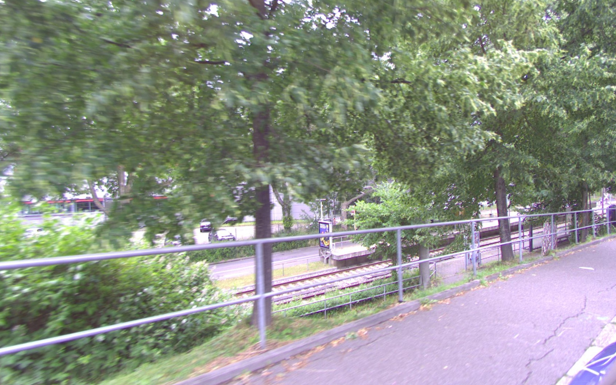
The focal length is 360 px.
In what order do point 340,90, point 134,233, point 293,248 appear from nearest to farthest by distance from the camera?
1. point 340,90
2. point 134,233
3. point 293,248

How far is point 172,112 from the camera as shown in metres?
3.50

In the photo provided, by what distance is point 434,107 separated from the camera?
148 inches

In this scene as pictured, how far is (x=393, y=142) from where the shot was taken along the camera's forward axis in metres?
4.78

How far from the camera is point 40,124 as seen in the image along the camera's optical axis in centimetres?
265

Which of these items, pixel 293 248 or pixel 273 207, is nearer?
pixel 273 207

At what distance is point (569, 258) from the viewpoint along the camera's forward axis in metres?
7.67

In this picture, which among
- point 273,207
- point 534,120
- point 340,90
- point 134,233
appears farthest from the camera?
point 534,120

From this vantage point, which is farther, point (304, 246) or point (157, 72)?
point (304, 246)

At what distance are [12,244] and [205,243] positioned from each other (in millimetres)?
31624

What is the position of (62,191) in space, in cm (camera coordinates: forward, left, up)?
(266, 183, 1)

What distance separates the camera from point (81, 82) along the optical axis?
2864 millimetres

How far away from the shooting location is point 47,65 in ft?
9.17

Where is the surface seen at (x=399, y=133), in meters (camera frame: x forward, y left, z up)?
(4.86, -1.24, 0.77)

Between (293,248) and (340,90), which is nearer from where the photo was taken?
(340,90)

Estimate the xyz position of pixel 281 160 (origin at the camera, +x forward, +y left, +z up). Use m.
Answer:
(3.38, 0.25, 0.29)

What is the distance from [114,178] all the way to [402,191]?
7.13 metres

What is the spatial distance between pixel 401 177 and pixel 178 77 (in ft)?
10.8

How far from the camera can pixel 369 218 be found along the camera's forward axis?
56.8 ft

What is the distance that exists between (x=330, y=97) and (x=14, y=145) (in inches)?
116

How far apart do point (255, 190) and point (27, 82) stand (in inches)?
78.5

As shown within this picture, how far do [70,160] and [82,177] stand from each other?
0.31m

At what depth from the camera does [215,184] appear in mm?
3049
